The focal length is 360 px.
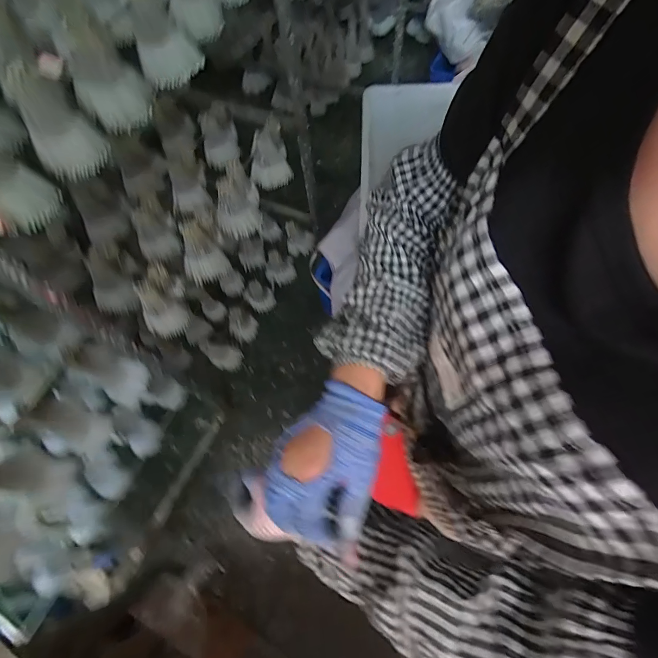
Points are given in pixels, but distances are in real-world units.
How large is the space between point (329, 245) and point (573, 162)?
0.94 m

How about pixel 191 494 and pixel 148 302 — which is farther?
pixel 191 494

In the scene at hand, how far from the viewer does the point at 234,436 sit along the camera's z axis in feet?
4.33

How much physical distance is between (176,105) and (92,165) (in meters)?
0.51

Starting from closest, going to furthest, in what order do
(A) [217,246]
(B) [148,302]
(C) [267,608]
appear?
1. (B) [148,302]
2. (A) [217,246]
3. (C) [267,608]

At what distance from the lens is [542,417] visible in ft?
0.68

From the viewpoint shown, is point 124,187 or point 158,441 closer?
point 124,187

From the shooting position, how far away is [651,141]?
0.16m

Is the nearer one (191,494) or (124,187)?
(124,187)

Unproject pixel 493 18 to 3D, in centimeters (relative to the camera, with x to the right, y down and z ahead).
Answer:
(68.7, -130.0, 151.2)

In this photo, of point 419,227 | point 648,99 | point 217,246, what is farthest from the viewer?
point 217,246

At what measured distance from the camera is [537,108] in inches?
8.27

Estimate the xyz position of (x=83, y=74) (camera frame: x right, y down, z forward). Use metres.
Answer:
(-0.357, -0.370, 0.525)

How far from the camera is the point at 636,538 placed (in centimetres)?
17.1

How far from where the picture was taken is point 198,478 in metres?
1.24

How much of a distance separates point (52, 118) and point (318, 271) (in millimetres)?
676

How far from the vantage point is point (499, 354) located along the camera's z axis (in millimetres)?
243

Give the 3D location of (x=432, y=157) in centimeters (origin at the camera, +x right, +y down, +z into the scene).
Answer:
(9.9, -16.3, 34.3)

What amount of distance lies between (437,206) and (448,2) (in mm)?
1663

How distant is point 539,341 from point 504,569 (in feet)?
0.58

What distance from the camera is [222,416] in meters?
1.32

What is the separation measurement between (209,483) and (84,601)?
0.47 m

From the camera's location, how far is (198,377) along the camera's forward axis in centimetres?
128.9
